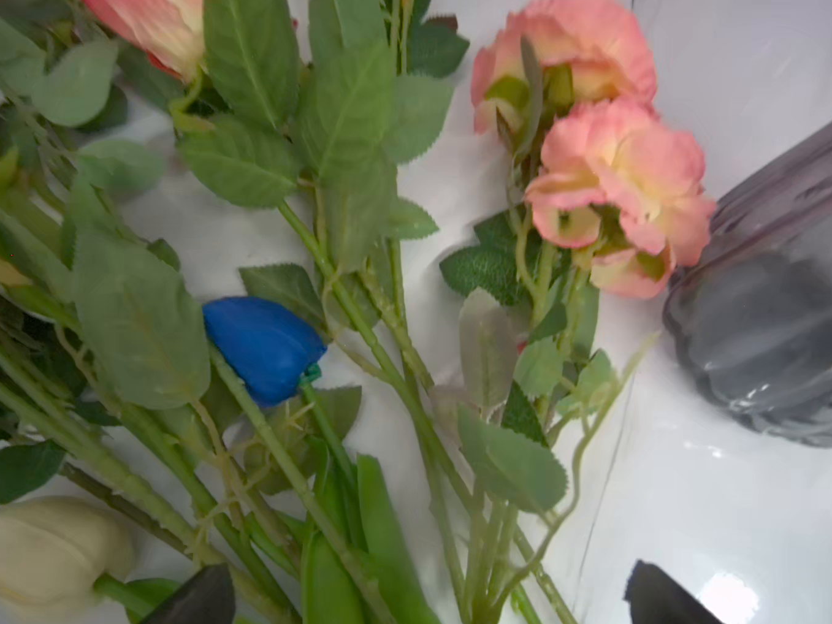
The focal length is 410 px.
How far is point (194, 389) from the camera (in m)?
0.143
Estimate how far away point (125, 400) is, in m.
0.139
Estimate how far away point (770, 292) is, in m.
0.136
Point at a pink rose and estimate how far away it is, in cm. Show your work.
Position in the image: (582, 33)
Edge pixels: (472, 74), (645, 42)
Size in pixels = sqrt((645 - 472)^2 + (74 - 42)^2) = 176 px
Real size: about 6.3 cm
Distance = focal length * real size / size in pixels = 410 * 6.3 / 176 = 14.7 cm
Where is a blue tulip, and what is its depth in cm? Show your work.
Position in the image: (268, 342)
Edge pixels: (235, 297), (298, 384)
Size in pixels = sqrt((298 - 235)^2 + (384 - 297)^2) = 107 px
Real size: about 3.7 cm
Distance = focal length * real size / size in pixels = 410 * 3.7 / 107 = 14.2 cm
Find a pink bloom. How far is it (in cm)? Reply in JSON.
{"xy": [162, 25], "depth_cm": 14.1}
